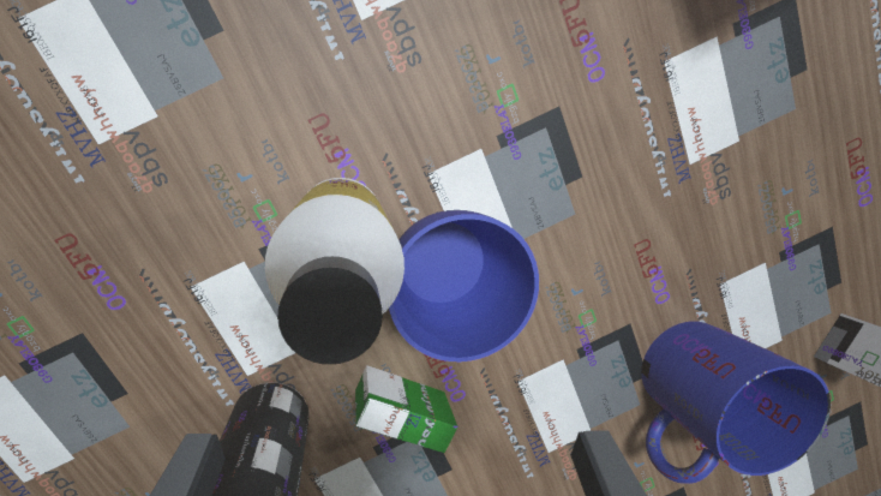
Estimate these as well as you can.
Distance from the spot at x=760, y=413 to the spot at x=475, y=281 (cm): 23.3
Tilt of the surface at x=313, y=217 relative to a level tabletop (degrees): 67
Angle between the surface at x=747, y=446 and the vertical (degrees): 1
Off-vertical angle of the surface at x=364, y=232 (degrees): 23
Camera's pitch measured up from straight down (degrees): 18
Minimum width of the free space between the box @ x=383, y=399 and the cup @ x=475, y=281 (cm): 4.8
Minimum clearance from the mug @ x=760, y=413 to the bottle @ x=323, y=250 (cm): 22.9
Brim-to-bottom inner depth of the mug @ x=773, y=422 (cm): 7.5
